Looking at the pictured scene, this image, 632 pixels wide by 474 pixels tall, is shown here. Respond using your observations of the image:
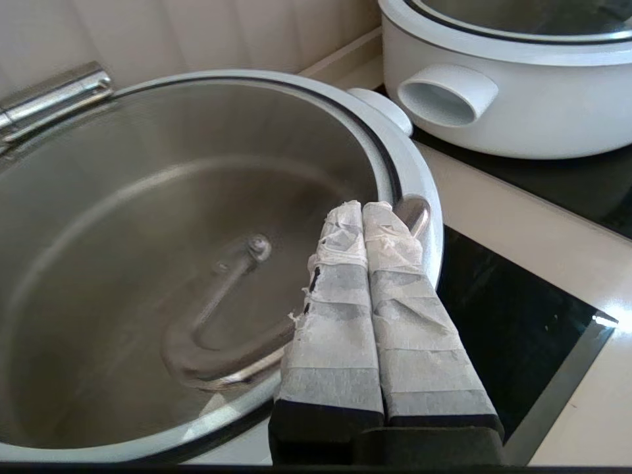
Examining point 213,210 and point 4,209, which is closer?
point 4,209

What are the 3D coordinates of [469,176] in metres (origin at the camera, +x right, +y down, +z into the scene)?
(0.155, -0.061, 0.429)

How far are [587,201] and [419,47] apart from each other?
0.211 metres

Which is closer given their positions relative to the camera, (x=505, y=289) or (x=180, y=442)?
(x=180, y=442)

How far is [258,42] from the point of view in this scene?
50.7 cm

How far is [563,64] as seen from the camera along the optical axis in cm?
32.8

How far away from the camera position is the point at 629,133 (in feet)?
1.304

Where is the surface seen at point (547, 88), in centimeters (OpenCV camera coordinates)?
(19.5, -12.5, 35.4)

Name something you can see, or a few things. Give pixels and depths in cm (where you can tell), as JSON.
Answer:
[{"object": "handle", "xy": [187, 357]}, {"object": "lid", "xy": [133, 218], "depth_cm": 36.9}]

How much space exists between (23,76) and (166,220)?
0.175 metres

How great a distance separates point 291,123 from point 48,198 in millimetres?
196

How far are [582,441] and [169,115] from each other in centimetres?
38.2

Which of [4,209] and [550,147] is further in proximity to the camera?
[550,147]

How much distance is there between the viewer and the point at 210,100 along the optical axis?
354 millimetres

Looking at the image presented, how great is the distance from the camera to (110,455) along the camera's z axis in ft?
0.517

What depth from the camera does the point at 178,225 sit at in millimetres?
376

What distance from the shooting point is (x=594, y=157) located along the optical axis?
16.48 inches

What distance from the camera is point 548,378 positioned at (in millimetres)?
289
